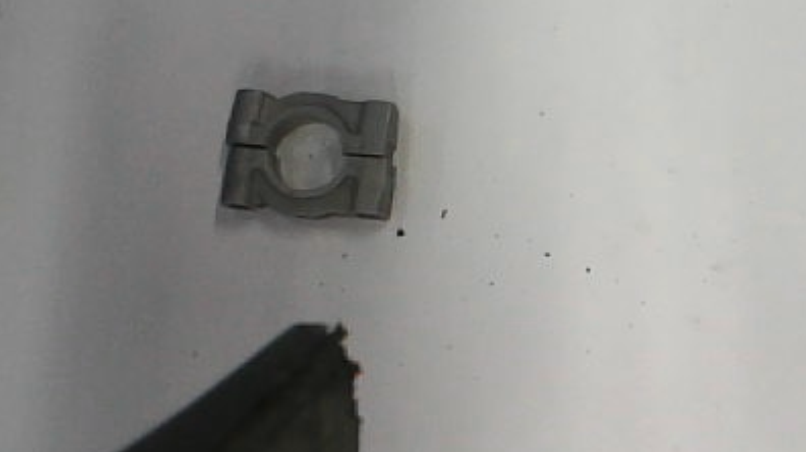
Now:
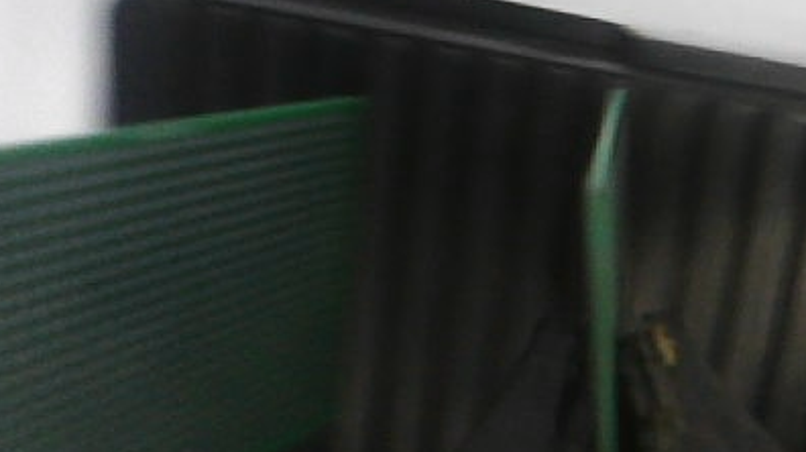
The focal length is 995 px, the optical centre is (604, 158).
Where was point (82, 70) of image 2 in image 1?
out of view
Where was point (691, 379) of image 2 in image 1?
on the gripper
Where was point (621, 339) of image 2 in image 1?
on the gripper
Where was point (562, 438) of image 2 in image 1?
on the gripper
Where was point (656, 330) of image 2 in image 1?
on the gripper
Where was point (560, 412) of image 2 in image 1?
on the gripper
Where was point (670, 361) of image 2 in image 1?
on the gripper
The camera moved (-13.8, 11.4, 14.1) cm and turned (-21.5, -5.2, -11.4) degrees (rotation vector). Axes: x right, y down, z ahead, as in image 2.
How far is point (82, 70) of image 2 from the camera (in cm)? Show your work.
In image 1: out of view, so can't triangulate
Estimated depth: about 20.8 cm
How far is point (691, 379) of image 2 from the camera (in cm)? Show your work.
In image 1: it moves with the camera, so can't triangulate
Estimated depth: about 10.3 cm
